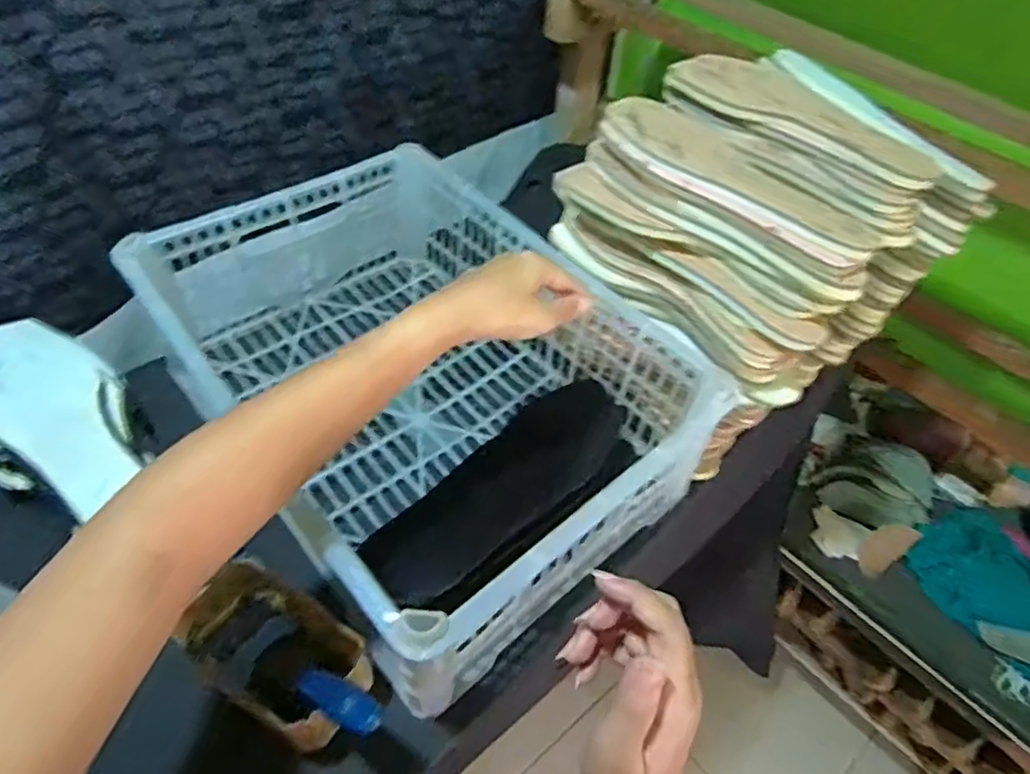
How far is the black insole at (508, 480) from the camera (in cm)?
50.4
